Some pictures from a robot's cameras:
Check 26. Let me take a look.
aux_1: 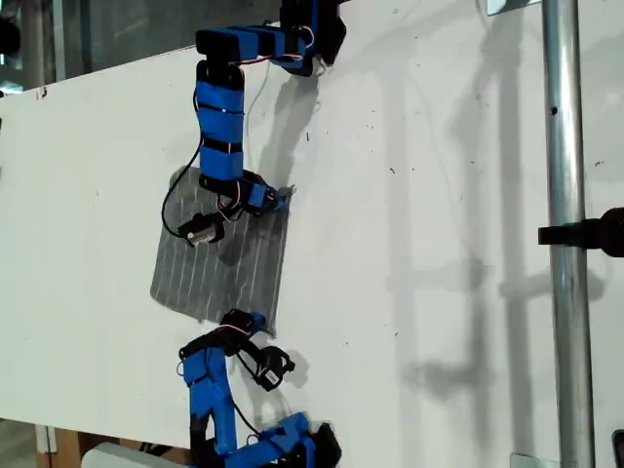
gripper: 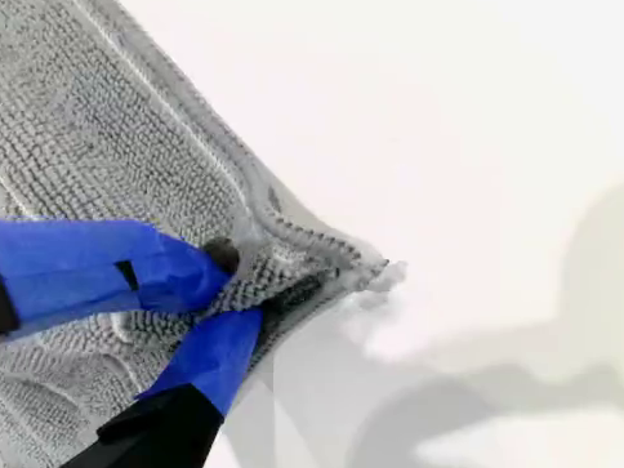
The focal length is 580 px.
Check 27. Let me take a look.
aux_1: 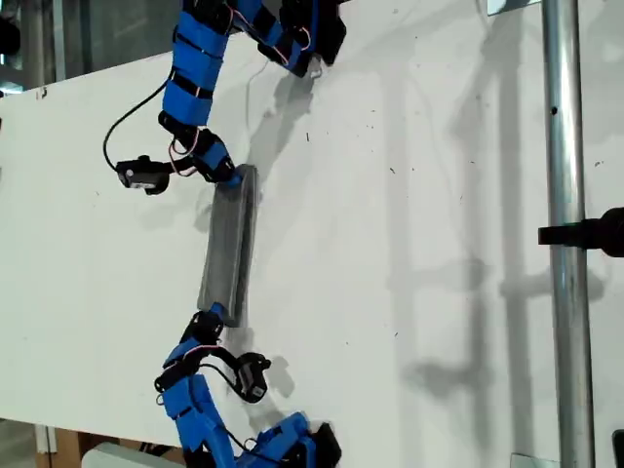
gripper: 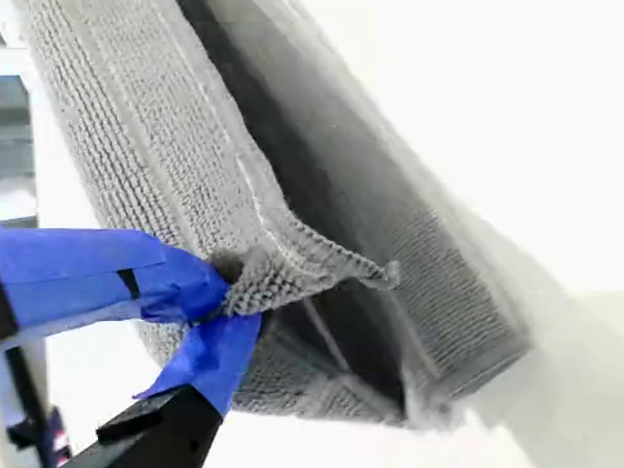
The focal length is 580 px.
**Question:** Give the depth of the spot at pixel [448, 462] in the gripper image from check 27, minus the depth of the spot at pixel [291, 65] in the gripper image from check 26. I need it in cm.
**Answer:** 4.8 centimetres

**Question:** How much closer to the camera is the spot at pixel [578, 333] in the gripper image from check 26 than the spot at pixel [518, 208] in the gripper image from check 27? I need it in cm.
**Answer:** 2.8 centimetres

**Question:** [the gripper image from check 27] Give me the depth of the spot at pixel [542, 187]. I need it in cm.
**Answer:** 14.1 centimetres

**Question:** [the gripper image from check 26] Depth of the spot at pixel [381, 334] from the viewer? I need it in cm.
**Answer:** 13.3 centimetres

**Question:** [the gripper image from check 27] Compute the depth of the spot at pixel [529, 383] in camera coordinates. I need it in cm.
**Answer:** 15.1 centimetres

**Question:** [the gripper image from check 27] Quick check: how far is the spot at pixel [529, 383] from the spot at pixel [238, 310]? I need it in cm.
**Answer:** 7.9 centimetres

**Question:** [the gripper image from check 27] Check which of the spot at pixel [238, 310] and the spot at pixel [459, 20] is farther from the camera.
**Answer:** the spot at pixel [459, 20]

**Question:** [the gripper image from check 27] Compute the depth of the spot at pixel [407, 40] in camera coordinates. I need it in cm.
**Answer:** 16.2 centimetres

